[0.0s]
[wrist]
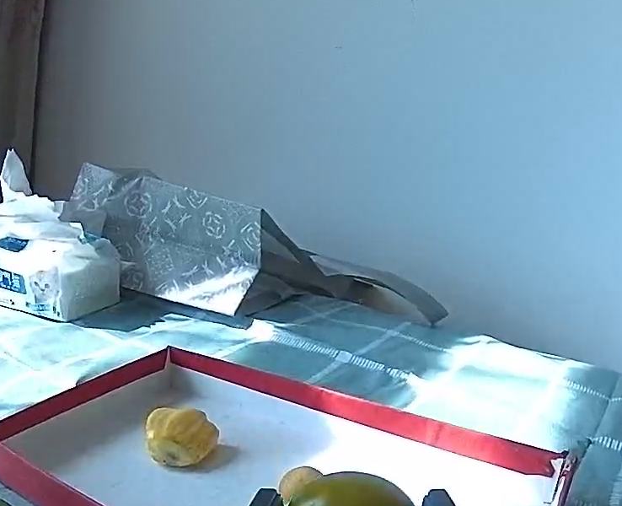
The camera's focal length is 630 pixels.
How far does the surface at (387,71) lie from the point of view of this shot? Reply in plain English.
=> It's 0.861 metres away.
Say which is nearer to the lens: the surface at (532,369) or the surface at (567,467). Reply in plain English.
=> The surface at (567,467) is in front.
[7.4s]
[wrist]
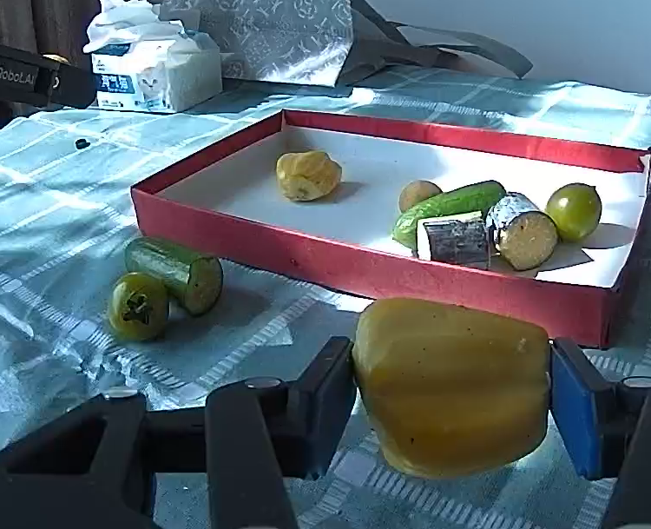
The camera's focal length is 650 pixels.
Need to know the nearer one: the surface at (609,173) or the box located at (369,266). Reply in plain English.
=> the box located at (369,266)
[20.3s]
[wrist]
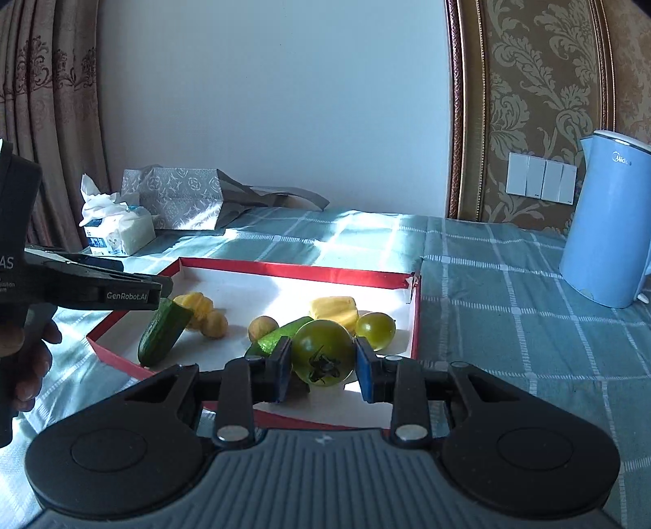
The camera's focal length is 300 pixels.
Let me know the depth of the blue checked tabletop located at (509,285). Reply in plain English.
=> 0.345 metres or so.
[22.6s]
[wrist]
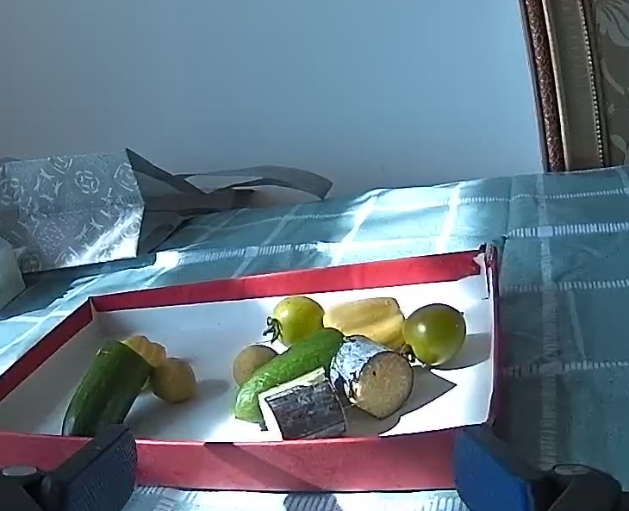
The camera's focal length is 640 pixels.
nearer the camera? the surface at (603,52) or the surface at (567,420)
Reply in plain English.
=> The surface at (567,420), I think.
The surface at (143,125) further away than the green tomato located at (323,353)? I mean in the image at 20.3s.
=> yep
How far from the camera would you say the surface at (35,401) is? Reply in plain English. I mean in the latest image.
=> It's about 0.402 metres away.
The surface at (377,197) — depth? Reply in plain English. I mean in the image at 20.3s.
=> Depth: 0.726 metres.
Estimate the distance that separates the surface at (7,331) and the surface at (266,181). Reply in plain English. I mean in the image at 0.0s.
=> 0.511 metres or so.
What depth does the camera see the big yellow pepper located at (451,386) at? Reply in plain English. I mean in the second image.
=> The depth is 0.121 metres.
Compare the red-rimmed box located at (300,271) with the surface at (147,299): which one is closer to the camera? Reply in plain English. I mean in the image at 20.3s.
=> That would be the surface at (147,299).
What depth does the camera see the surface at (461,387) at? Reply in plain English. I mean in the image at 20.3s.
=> About 0.073 metres.
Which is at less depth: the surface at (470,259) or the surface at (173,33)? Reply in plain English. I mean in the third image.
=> Going with the surface at (470,259).
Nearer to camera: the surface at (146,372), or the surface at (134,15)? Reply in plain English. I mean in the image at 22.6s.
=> The surface at (146,372) is closer to the camera.
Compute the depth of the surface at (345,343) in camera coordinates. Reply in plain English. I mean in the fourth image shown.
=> 0.340 metres from the camera.
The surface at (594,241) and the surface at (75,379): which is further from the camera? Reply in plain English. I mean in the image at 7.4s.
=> Probably the surface at (594,241).
